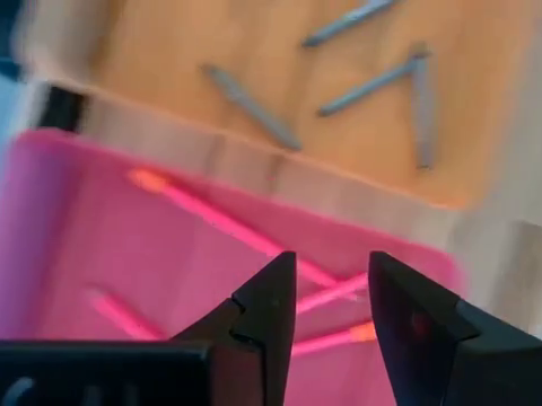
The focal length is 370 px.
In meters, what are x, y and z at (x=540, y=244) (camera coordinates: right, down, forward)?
(0.200, 0.031, 0.252)

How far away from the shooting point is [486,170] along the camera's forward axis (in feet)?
0.826

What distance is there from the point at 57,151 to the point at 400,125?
23.0cm

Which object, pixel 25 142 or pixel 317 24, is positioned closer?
pixel 25 142

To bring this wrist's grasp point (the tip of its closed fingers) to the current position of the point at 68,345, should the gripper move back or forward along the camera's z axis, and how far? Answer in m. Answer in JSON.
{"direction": "back", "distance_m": 0.072}

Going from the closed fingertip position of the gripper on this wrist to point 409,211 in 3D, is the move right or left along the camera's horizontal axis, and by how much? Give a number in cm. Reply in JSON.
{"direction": "right", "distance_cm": 7.9}

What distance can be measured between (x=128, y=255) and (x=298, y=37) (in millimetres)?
193

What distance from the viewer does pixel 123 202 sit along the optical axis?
265 millimetres

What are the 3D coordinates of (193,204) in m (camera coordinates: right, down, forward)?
(-0.053, 0.001, 0.260)

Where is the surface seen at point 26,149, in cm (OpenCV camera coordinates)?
(-14.1, -3.1, 22.6)

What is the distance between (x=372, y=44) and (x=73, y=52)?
7.76 inches

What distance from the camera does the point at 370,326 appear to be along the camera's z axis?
0.846 feet

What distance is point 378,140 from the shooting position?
25.3cm

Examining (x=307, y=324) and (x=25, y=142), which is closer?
(x=25, y=142)

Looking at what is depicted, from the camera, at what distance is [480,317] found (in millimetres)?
63

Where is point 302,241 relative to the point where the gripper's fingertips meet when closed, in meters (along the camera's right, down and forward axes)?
(0.002, 0.008, 0.151)

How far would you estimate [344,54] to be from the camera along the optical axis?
9.88 inches

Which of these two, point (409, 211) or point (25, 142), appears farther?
point (409, 211)

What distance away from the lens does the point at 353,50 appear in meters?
0.251

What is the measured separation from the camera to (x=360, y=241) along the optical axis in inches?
10.13

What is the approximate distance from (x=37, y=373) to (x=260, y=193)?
0.735 feet

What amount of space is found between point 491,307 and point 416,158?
0.411 ft

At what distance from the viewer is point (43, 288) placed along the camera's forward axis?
0.270 meters

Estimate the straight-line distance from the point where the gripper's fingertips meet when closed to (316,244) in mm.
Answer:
152

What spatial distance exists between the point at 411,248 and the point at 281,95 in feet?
0.469
